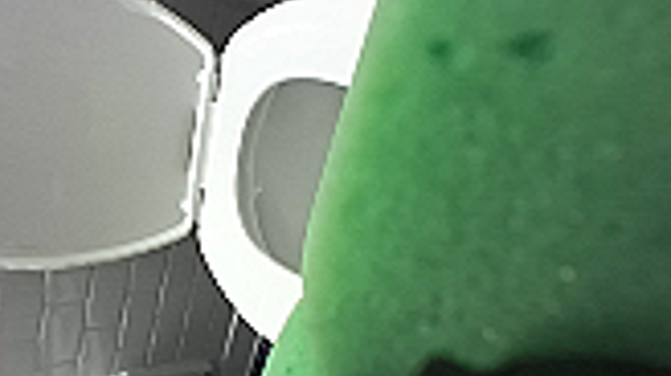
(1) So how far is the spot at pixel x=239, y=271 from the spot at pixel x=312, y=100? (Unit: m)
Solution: 0.274
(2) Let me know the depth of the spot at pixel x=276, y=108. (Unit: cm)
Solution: 52.6
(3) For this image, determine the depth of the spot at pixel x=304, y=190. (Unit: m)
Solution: 0.582
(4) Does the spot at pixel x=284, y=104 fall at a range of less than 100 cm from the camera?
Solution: Yep
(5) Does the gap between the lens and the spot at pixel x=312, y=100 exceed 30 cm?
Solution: Yep
